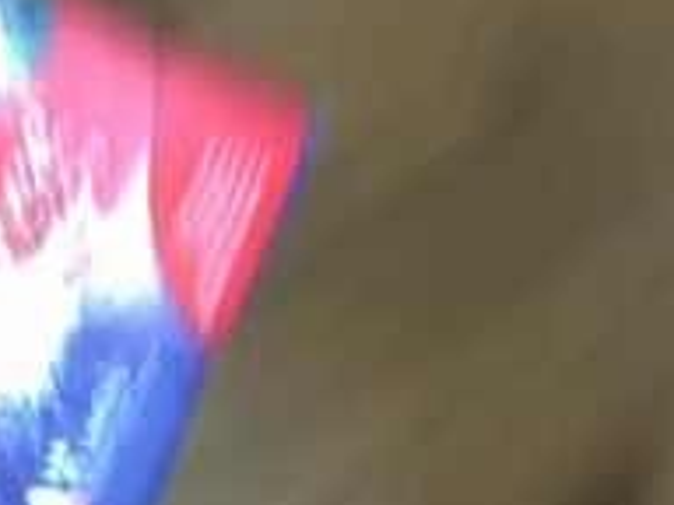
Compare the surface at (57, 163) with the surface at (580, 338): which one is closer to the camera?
surface at (57, 163)
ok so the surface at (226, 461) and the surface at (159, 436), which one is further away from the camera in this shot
surface at (226, 461)
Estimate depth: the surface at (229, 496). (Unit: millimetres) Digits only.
360
